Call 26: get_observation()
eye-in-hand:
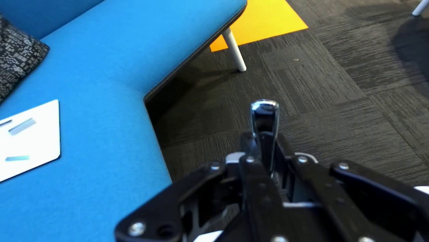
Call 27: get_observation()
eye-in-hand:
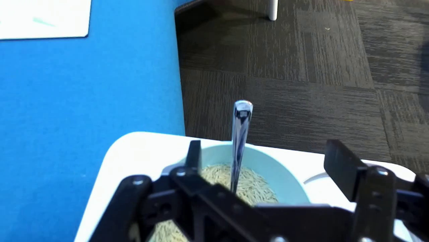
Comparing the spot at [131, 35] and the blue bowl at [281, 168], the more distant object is the spot at [131, 35].
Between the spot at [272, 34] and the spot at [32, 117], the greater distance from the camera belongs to the spot at [272, 34].
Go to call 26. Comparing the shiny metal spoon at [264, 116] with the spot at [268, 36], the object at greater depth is the spot at [268, 36].
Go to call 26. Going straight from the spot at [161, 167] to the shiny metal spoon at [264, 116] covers 0.44 metres.
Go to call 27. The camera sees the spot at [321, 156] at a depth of 0.30 metres.
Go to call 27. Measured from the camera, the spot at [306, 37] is 1.25 metres away.
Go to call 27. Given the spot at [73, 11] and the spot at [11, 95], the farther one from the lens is the spot at [73, 11].
